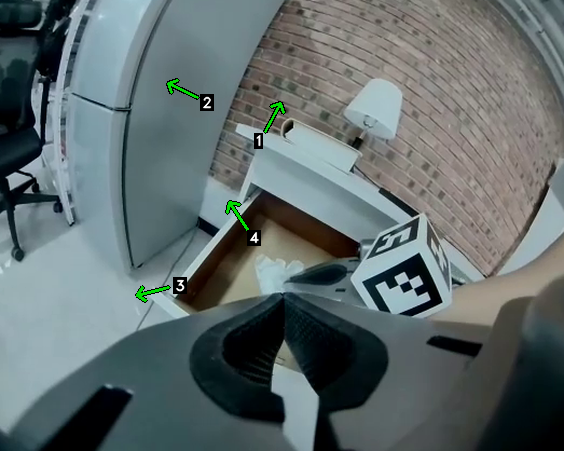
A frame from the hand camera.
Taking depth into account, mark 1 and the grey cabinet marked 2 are 51 centimeters apart.
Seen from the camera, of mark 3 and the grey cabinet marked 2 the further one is mark 3.
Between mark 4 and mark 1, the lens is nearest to mark 1.
